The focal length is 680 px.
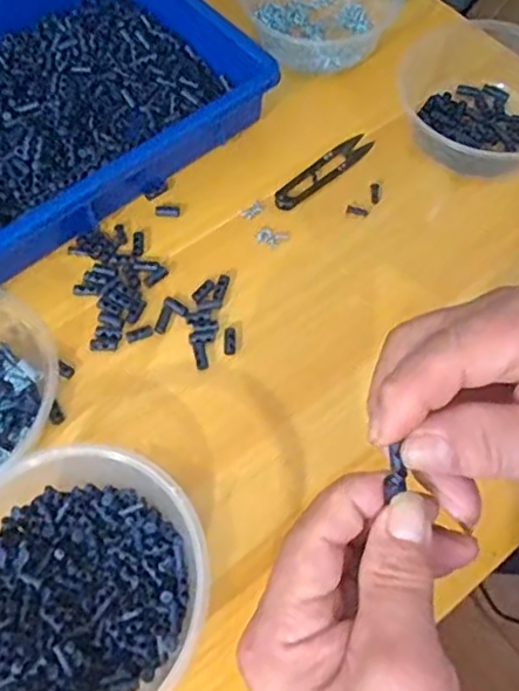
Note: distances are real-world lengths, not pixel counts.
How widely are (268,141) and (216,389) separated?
8.48 inches

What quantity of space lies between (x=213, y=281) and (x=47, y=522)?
192 mm

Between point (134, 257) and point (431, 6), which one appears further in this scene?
point (431, 6)

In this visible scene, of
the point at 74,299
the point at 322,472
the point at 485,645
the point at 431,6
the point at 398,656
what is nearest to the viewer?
the point at 398,656

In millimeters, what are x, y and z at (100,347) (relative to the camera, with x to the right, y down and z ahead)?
(-111, 0, 474)

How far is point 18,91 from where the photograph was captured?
1.774 ft

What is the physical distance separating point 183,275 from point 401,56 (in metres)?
0.273

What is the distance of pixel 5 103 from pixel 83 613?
39.0 centimetres

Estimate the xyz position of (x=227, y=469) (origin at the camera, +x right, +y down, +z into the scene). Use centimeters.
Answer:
(-2.0, 7.7, 44.2)

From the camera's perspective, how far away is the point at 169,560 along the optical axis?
0.401m

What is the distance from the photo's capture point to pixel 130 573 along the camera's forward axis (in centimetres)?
40.2

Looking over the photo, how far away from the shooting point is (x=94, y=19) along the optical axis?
0.568 metres

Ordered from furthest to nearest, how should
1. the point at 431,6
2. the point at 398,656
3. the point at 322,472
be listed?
1. the point at 431,6
2. the point at 322,472
3. the point at 398,656

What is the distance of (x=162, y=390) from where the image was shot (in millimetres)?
463

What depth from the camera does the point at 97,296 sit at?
1.593ft

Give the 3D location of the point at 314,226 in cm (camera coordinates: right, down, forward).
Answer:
(4.2, -9.1, 50.7)

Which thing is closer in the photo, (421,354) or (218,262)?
(421,354)

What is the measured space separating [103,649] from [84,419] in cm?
13.5

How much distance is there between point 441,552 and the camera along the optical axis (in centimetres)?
26.4

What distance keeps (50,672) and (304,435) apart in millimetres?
191

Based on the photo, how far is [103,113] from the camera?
1.778ft

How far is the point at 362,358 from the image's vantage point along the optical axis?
1.528 ft
